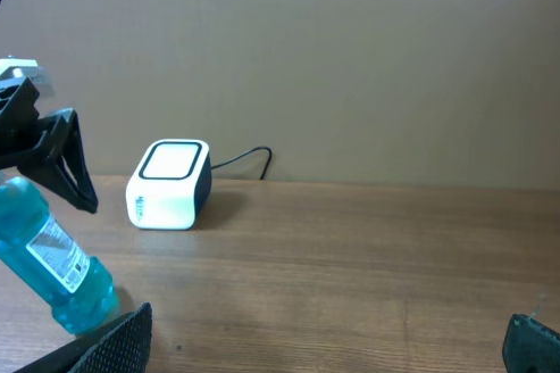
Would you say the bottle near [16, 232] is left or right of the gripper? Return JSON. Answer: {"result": "left"}
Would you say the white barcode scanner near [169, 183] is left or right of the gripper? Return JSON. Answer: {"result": "left"}
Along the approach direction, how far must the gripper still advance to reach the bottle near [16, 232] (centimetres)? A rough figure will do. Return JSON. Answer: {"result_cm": 14}
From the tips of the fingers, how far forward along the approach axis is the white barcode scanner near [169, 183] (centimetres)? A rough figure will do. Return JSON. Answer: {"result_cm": 36}
